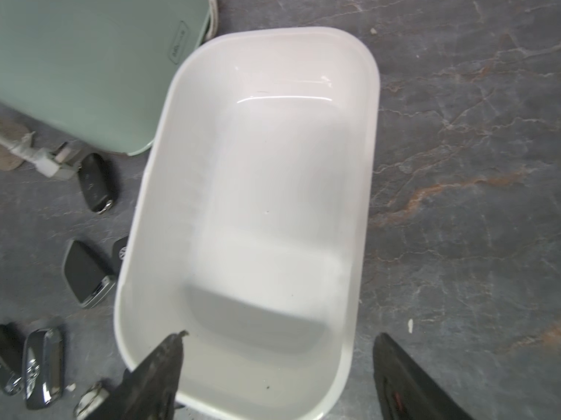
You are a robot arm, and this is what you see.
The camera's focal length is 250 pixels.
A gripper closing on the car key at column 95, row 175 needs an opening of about 37 millimeters.
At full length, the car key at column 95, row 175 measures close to 67 millimeters.
